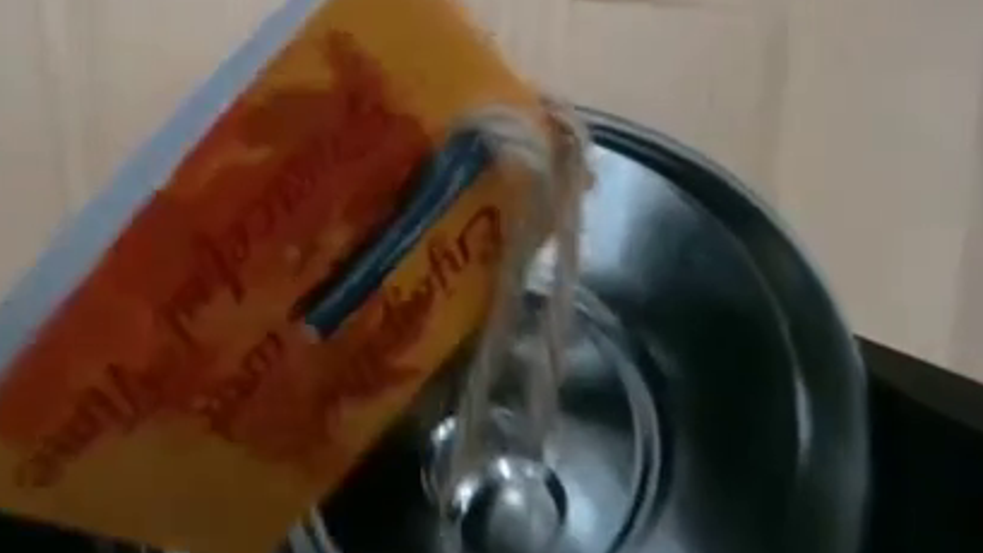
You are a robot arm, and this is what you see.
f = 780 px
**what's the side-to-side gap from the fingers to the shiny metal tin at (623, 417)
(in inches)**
0.5 inches to the right.

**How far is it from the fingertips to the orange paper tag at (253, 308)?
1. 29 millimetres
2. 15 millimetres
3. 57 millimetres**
3.

